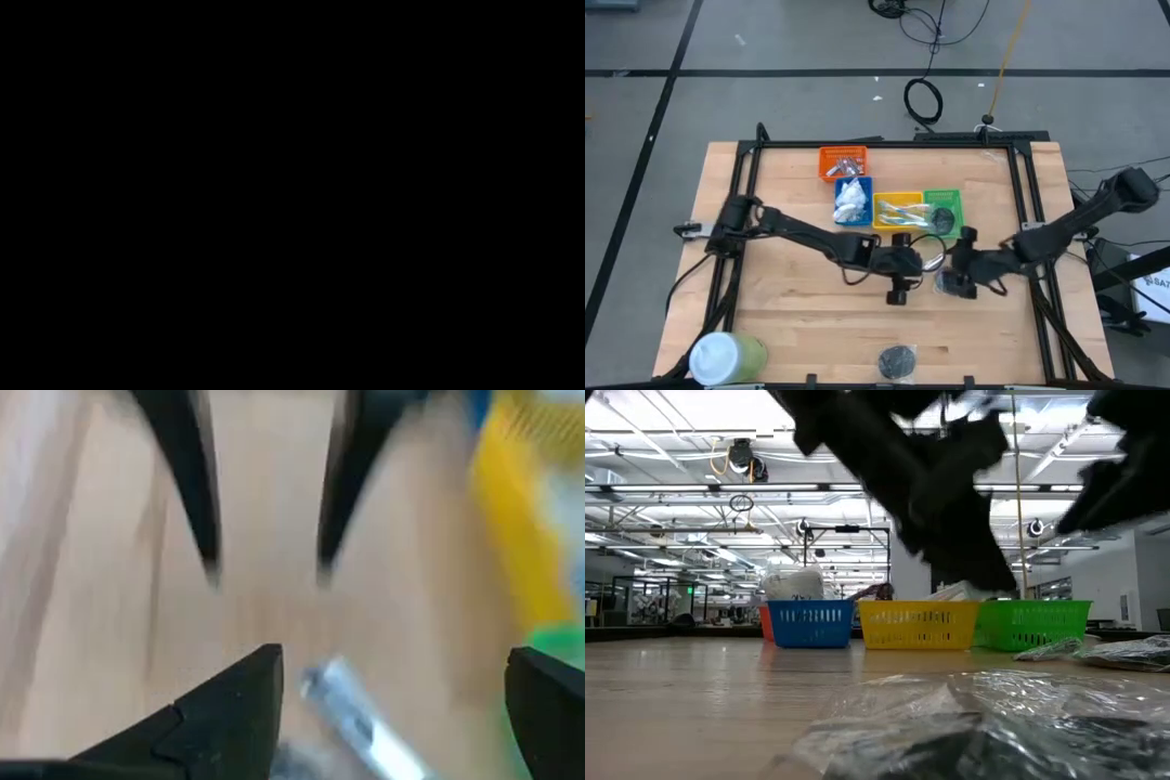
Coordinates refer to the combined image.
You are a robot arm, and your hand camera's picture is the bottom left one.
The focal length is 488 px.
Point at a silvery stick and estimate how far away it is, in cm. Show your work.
Pixel: (371, 735)
Endpoints: (354, 754), (388, 724)
Apparent size = √((388 - 354)² + (754 - 724)²) = 45 px
Actual size ≈ 2.1 cm
Distance from the camera = focal length · actual size / apparent size = 488 · 2.1 / 45 = 22.8 cm
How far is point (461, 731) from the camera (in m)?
0.231
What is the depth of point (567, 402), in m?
0.296
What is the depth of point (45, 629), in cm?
21.7
